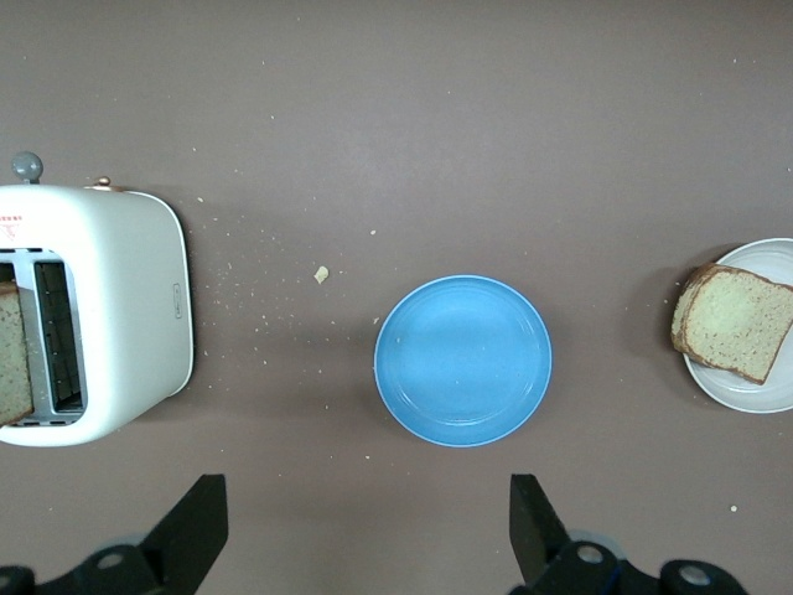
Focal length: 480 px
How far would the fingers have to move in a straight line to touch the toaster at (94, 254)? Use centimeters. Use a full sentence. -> The toaster at (94, 254) sits 34.1 cm from the gripper's fingertips.
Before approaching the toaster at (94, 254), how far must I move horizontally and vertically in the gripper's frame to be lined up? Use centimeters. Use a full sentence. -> The alignment correction needed for the toaster at (94, 254) in gripper coordinates is 23.8 cm left and 8.1 cm up.
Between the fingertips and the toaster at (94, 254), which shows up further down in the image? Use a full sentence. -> In the image, the fingertips appear further down.
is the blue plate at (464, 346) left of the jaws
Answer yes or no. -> No.
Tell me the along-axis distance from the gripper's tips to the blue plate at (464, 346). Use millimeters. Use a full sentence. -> Along the gripper's pointing direction, the blue plate at (464, 346) lies ahead of the fingertips by 388 mm.
